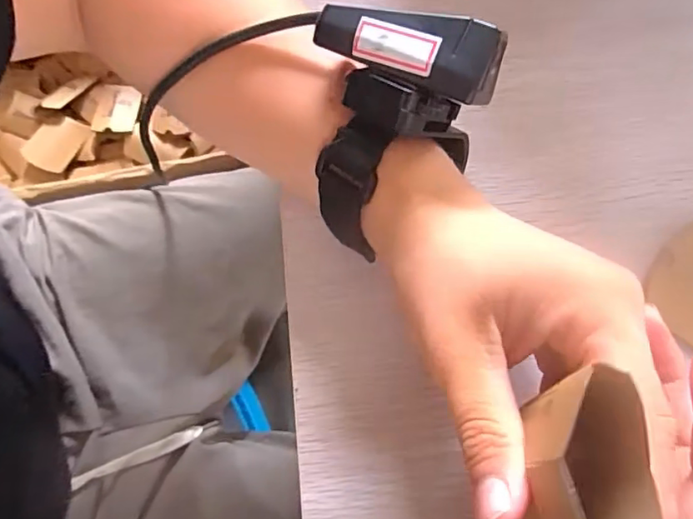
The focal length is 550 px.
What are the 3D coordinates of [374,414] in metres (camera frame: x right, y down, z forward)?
(0.014, 0.075, 0.264)

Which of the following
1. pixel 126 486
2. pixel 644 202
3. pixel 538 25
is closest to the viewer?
pixel 644 202

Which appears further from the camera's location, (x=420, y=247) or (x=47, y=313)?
(x=47, y=313)

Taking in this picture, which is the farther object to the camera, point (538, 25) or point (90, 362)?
point (90, 362)

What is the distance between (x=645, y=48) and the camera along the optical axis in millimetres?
297

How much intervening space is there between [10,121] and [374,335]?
77.3 centimetres

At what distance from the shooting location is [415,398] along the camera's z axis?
0.865ft

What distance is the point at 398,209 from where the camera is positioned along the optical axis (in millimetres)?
215

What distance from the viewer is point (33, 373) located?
463 mm

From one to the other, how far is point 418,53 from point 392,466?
0.183 m

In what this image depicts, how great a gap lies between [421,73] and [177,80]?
0.400 ft

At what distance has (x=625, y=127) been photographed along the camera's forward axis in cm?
28.6

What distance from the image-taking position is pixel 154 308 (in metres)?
0.498

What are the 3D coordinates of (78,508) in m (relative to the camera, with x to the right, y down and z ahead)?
(-0.199, 0.188, 0.442)

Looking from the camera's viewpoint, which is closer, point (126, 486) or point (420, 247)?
point (420, 247)

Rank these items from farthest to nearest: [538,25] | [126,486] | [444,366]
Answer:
[126,486], [538,25], [444,366]

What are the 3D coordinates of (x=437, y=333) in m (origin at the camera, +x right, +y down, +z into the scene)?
(0.032, 0.026, 0.186)

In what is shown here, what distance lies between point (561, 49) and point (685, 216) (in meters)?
0.117

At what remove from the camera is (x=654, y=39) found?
0.297 meters

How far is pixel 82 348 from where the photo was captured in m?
0.472

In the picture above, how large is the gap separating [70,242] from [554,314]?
17.35 inches

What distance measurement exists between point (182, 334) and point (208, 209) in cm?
11.5

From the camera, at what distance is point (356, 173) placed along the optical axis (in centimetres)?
22.4
